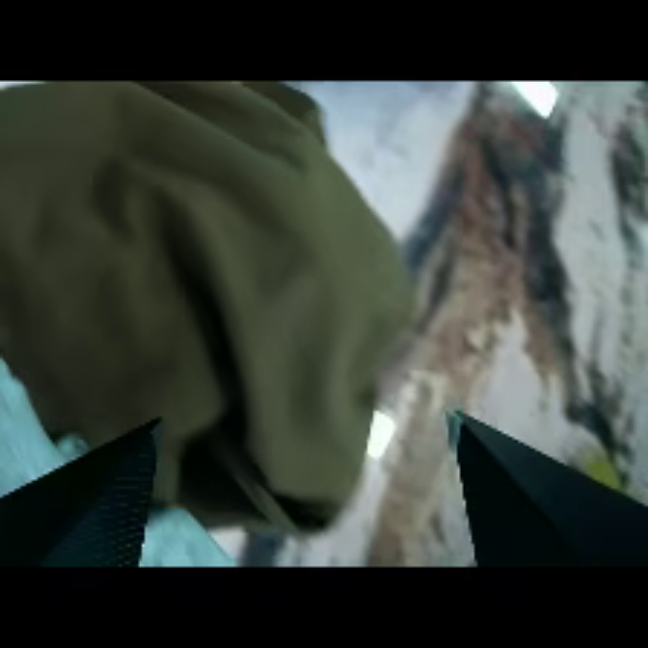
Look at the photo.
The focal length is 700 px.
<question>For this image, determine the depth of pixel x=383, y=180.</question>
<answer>436 mm</answer>
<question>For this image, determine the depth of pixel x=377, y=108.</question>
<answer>438 mm</answer>
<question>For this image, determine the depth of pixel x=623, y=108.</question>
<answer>564 mm</answer>
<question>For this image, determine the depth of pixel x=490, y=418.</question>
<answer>465 mm</answer>
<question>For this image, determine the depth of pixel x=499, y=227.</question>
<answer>487 mm</answer>
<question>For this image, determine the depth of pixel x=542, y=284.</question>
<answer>507 mm</answer>
